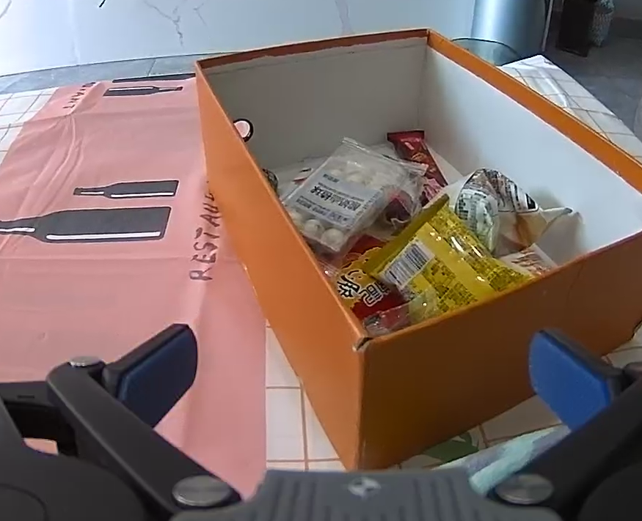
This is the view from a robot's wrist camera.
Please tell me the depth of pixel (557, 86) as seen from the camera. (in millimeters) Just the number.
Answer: 638
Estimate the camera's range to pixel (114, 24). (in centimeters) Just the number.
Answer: 165.9
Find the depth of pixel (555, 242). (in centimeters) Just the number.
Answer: 36.7
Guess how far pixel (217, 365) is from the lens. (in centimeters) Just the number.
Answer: 33.1
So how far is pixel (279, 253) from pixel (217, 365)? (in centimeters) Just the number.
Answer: 9.6
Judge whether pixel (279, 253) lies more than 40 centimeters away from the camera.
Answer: no
